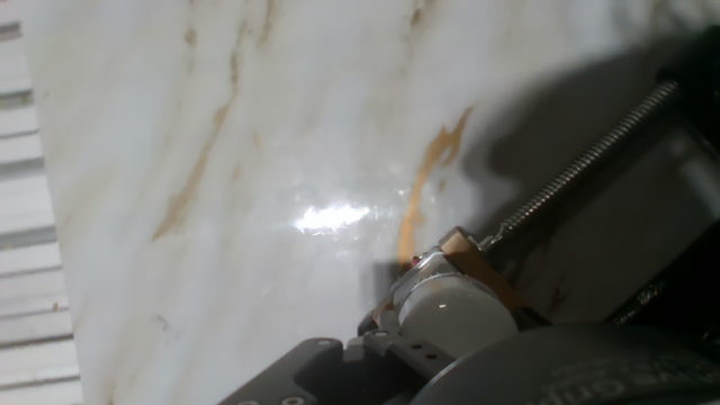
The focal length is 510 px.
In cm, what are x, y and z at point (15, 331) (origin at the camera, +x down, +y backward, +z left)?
(8.2, -33.0, 22.8)

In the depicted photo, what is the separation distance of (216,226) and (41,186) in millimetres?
117

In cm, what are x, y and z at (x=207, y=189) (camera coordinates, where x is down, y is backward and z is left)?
(-1.0, -32.0, 10.0)

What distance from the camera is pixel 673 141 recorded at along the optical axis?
0.31 metres

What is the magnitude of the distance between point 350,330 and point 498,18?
0.693ft

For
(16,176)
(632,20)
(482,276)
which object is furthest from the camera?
(16,176)

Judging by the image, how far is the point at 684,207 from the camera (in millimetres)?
306

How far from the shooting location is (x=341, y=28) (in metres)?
0.32

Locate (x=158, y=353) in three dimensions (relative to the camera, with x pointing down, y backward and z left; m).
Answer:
(0.094, -0.323, 0.132)

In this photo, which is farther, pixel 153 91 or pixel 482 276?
pixel 153 91

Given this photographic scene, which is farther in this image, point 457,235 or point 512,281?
point 512,281

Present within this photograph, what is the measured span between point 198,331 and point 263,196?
95 millimetres

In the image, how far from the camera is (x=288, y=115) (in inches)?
12.49

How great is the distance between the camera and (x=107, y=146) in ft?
1.06

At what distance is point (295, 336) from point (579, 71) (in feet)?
0.78

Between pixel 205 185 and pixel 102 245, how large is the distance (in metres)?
0.08

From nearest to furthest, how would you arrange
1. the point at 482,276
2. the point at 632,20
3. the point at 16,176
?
the point at 482,276 < the point at 632,20 < the point at 16,176

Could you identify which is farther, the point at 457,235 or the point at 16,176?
the point at 16,176

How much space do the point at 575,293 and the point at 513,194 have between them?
2.77 inches

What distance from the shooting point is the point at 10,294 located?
330 millimetres

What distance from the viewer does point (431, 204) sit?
313 mm

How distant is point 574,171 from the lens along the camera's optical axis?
0.963 ft

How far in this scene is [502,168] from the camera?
1.021 feet
